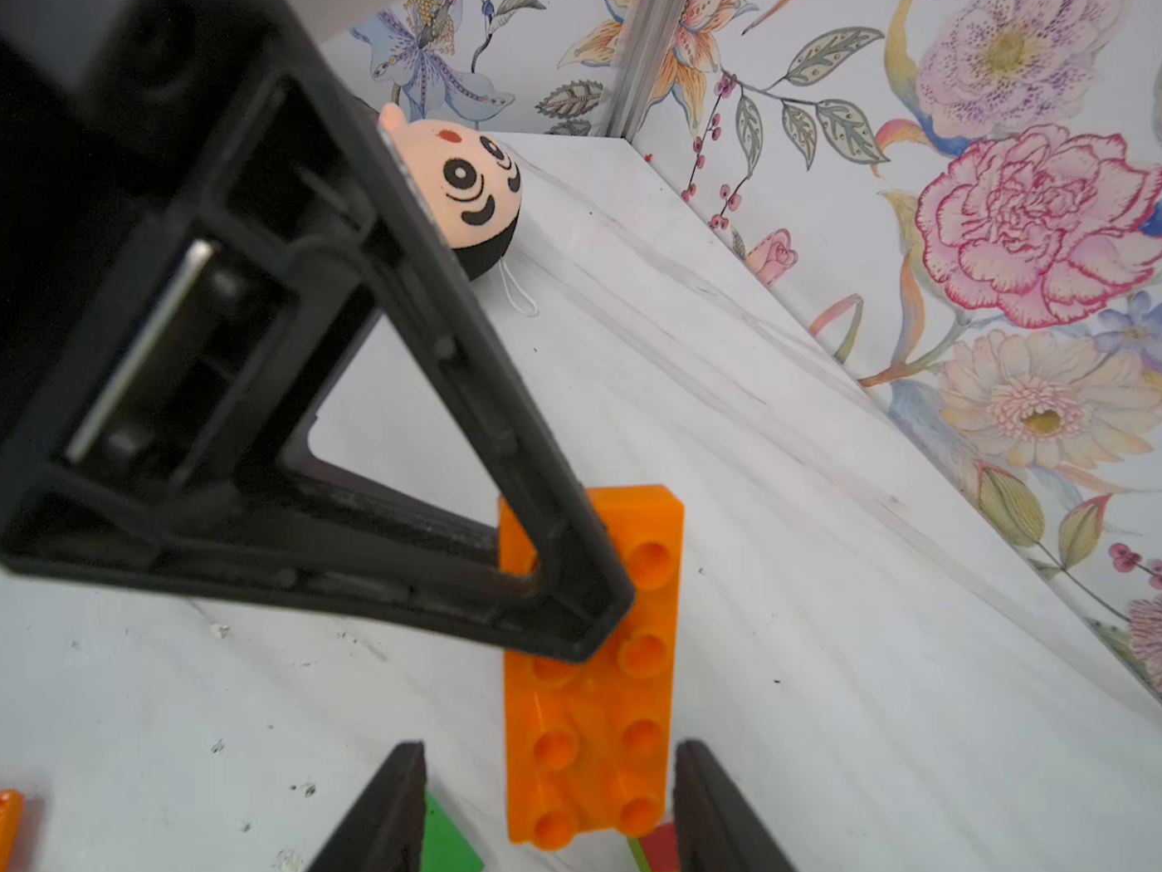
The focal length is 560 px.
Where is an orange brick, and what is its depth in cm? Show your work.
Position in the image: (586, 716)
Edges: (505, 662), (672, 672)
Size in the image = √((672 - 505)² + (672 - 662)²) = 167 px
Real size ≈ 2.8 cm
Distance from the camera = focal length · real size / size in the image = 560 · 2.8 / 167 = 9.4 cm
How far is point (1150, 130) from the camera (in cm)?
36.2
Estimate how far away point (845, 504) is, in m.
0.414
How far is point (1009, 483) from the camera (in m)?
0.466
